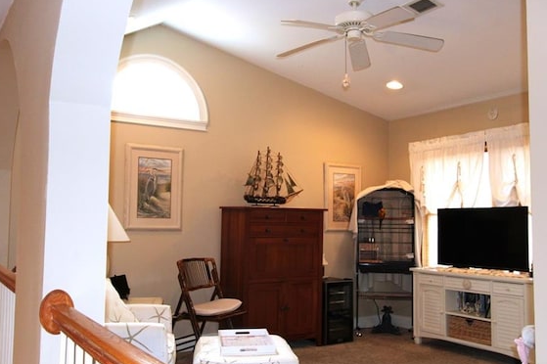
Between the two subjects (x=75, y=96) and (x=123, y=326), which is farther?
(x=123, y=326)

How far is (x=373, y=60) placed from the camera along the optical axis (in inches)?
195

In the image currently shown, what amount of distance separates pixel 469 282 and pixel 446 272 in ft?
0.84

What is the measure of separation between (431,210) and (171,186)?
3019mm

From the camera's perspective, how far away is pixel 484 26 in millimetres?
4073

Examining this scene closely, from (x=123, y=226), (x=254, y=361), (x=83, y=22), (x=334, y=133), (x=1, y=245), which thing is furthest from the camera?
(x=334, y=133)

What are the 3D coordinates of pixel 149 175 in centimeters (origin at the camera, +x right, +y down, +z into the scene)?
(-122, -6, 493)

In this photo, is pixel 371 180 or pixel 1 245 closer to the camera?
pixel 1 245

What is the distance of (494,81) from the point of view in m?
5.09

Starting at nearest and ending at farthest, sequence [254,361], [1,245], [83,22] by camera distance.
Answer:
[83,22], [254,361], [1,245]

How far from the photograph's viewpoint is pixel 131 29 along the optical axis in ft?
14.7

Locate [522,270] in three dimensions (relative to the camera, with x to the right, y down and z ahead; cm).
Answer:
(237, 84, 479)

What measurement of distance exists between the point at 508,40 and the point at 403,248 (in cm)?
267

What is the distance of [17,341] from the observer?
2.14 metres

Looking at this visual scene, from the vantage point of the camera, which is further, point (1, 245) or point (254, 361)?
point (1, 245)

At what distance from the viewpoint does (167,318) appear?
376 cm

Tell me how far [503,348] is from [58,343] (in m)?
4.24

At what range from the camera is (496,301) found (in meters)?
4.78

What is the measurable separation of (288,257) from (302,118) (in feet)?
5.73

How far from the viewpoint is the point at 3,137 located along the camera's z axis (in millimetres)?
3488

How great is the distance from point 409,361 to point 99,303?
3.66m

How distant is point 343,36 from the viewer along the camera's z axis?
3489 mm

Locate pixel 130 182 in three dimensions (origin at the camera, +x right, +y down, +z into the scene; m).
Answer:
(-1.37, 0.01, 4.83)
